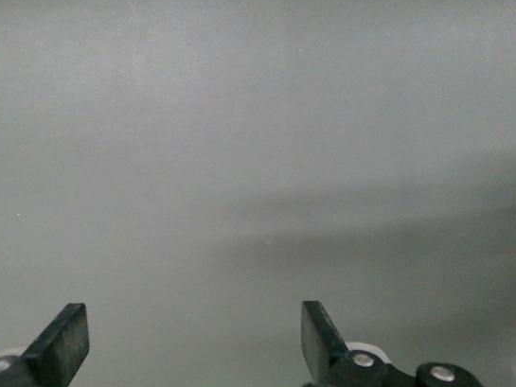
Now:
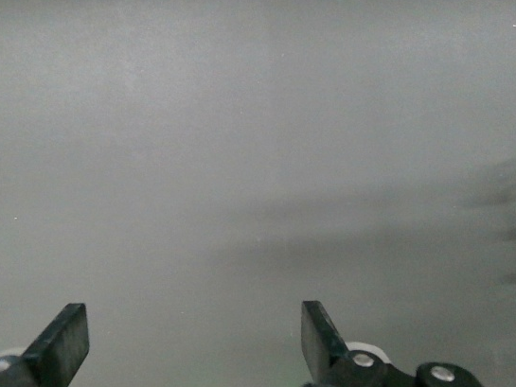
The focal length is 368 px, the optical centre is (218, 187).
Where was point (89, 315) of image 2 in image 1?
[89, 315]
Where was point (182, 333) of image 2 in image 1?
[186, 337]
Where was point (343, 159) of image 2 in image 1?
[360, 161]
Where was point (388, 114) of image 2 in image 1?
[410, 115]
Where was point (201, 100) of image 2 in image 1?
[212, 96]
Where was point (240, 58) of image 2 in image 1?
[254, 52]
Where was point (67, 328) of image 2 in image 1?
on the gripper
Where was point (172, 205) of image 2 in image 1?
[180, 205]
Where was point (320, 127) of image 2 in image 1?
[337, 127]
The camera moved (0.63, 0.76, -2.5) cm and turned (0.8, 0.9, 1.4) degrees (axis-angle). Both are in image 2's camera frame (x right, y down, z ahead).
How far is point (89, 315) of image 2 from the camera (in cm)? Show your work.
In image 1: (89, 315)
Lens distortion: small
Corrected for the turn = (89, 315) rotated by (-0.8, -0.9, -1.4) degrees = (85, 325)
Disparity in y = 325 − 315 = 10 px
Pixels from centre = 325 − 187 = 138 px
Depth = (focal length × move down − pixels from centre × move ahead) ÷ disparity = (368 × 0.76 − 138 × (-2.5)) ÷ 10 = (279.68 − (-345)) ÷ 10 = 624.68 ÷ 10 = 62.5 cm
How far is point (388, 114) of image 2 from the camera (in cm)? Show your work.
In image 1: (410, 115)
Lens distortion: small
Corrected for the turn = (410, 115) rotated by (-0.8, -0.9, -1.4) degrees = (400, 116)
Disparity in x = 400 − 388 = 12 px
Pixels from centre = 400 − 218 = 182 px
Depth = (focal length × move right − pixels from centre × move ahead) ÷ disparity = (368 × 0.63 − 182 × (-2.5)) ÷ 12 = (231.84 − (-455)) ÷ 12 = 686.84 ÷ 12 = 57.2 cm
